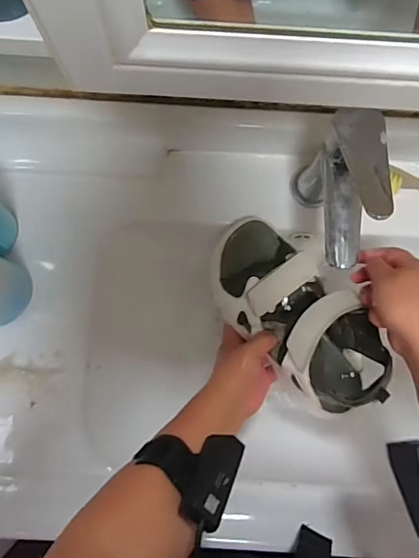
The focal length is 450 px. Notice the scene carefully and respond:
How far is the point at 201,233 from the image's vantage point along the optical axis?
0.57 meters

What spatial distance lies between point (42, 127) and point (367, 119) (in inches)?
13.82

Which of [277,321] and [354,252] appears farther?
[277,321]

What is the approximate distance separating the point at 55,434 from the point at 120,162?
0.31 m

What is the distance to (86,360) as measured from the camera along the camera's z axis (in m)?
0.51

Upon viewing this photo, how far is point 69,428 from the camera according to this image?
489mm

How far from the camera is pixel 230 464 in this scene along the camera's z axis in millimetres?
381

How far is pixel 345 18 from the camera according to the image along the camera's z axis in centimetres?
57.0

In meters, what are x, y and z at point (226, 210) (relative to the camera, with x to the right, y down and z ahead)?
(0.021, -0.088, 0.560)

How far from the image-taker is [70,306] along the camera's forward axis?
1.696 ft

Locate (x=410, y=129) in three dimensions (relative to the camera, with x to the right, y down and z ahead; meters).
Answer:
(0.240, -0.182, 0.534)

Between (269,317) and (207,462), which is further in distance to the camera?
(269,317)

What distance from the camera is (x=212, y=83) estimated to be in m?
0.23

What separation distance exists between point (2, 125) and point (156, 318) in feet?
0.94

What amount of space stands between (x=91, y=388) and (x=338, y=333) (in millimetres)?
284

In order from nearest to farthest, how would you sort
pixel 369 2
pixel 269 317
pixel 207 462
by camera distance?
pixel 207 462 < pixel 269 317 < pixel 369 2

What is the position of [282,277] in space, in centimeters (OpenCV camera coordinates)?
(7.6, -0.4, 47.4)

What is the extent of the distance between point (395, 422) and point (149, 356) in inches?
11.98

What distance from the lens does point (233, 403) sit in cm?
47.5

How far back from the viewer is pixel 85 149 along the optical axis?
20.34 inches

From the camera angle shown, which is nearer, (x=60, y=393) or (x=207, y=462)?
(x=207, y=462)

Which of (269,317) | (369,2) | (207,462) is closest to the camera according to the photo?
(207,462)

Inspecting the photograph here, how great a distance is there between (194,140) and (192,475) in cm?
35.7
